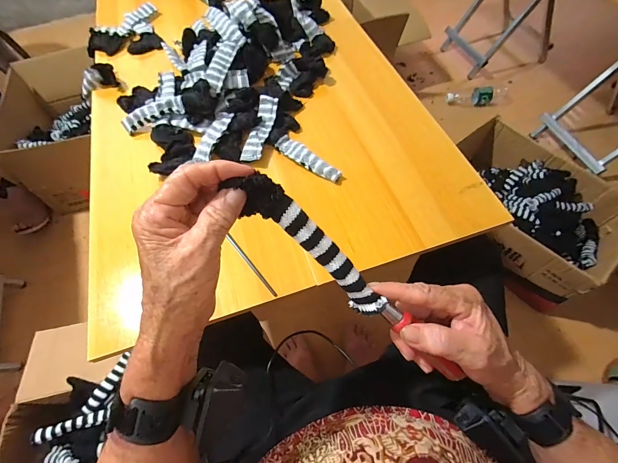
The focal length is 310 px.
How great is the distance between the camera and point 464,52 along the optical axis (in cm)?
138.9

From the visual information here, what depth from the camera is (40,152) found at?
100.8 cm

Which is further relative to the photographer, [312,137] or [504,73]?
[504,73]

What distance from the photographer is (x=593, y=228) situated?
0.896 meters

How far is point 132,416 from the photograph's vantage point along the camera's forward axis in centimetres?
21.8

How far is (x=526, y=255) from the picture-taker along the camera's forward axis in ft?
2.565

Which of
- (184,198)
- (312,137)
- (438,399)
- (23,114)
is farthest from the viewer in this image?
(23,114)

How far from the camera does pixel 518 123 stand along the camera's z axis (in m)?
1.393

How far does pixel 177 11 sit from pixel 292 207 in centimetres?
84.1

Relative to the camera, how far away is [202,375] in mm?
264

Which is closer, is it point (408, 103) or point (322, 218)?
point (322, 218)

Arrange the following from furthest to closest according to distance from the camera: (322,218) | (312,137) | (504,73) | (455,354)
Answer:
(504,73), (312,137), (322,218), (455,354)

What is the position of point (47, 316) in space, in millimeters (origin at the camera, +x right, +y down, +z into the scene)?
(-838, 271, 982)

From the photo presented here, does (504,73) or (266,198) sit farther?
(504,73)

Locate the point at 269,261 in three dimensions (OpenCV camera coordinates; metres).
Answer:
(-0.055, 0.042, 0.436)

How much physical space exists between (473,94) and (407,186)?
1.080 m

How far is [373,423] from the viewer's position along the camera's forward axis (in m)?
0.325

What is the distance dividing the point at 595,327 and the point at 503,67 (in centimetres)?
110.1

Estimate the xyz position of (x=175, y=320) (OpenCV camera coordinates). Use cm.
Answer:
(-9.0, 6.0, 20.7)

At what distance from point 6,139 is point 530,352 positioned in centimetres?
175.6

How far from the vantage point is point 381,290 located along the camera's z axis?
0.261 metres

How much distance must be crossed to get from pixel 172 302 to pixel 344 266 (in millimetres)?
129

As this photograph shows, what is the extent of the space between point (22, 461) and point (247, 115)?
0.758 meters
